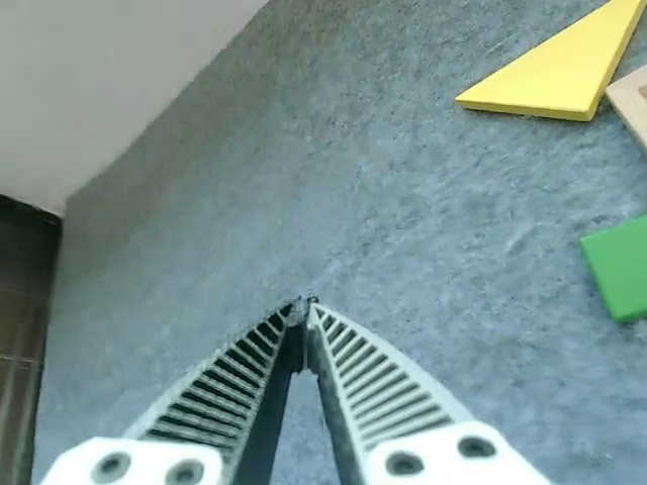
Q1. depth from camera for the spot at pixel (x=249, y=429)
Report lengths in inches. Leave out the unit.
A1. 3.3

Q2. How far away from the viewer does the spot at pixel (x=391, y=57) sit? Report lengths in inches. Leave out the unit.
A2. 11.7

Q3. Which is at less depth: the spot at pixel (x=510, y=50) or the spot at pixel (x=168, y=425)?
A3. spot at pixel (x=168, y=425)

